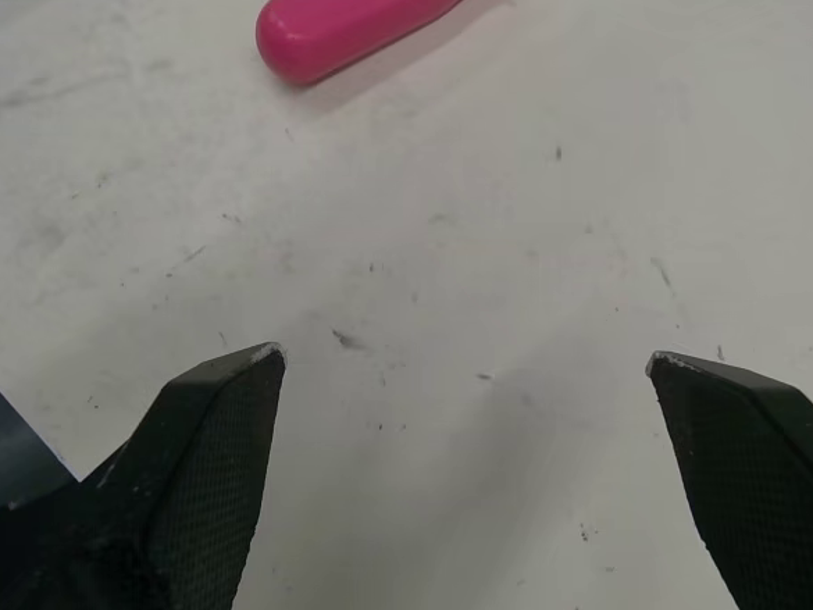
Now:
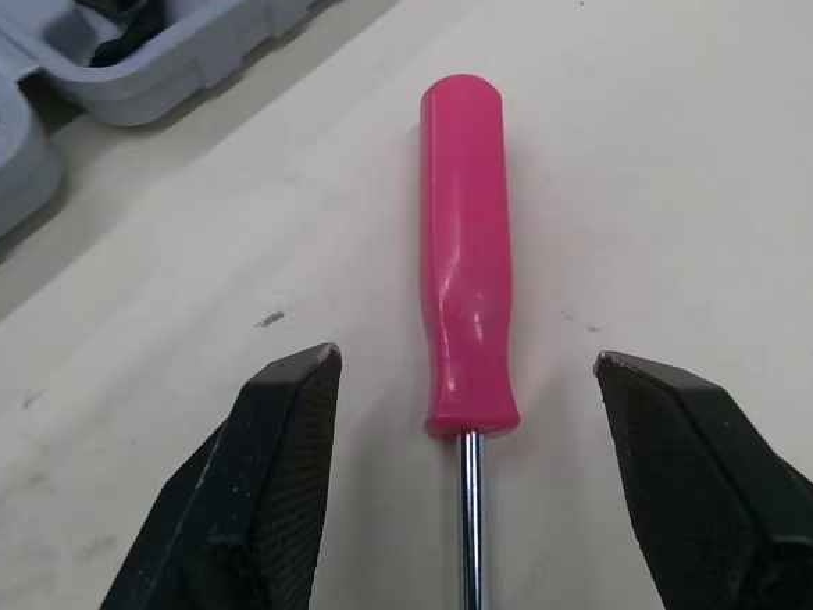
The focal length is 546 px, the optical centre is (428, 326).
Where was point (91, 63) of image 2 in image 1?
out of view
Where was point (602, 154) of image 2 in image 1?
out of view
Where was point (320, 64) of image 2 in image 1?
out of view
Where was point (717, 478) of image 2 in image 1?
on the gripper
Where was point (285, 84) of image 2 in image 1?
out of view
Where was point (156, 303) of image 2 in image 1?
out of view
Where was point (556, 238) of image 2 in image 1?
out of view
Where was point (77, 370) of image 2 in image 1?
out of view
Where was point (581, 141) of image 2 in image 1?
out of view
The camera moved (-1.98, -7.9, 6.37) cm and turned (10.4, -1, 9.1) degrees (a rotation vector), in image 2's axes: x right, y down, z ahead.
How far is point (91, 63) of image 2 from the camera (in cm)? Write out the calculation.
In image 1: out of view, so can't triangulate
Depth ≈ 13.2 cm
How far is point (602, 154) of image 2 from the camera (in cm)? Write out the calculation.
In image 1: out of view, so can't triangulate
Depth ≈ 14.5 cm
